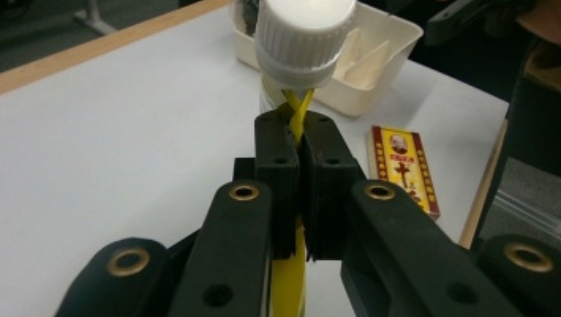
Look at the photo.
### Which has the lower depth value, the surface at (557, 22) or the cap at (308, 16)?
The cap at (308, 16) is closest.

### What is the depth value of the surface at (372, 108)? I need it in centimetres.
I'd estimate 47.9 centimetres.

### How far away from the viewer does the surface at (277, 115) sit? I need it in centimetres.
Approximately 11.1 centimetres.

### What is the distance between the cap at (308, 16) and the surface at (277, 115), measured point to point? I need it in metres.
My estimate is 0.036 metres.

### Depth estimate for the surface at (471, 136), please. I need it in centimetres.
Somewhere near 46.9 centimetres.

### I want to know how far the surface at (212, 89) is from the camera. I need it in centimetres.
Its depth is about 45.9 centimetres.

